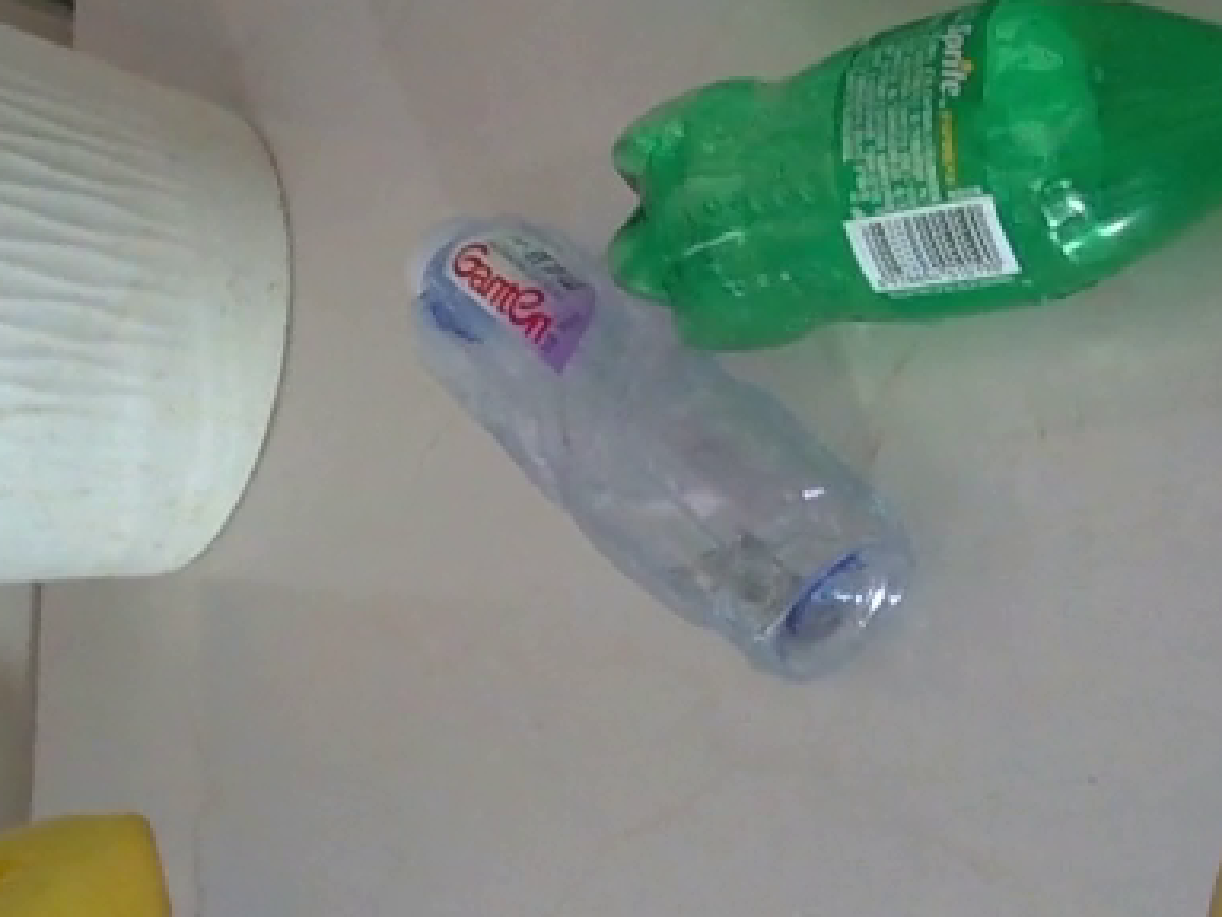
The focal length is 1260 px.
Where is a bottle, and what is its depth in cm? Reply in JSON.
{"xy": [991, 154], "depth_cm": 22.2}
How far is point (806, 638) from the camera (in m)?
0.27
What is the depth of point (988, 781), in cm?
27.2
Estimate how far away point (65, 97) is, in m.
0.46
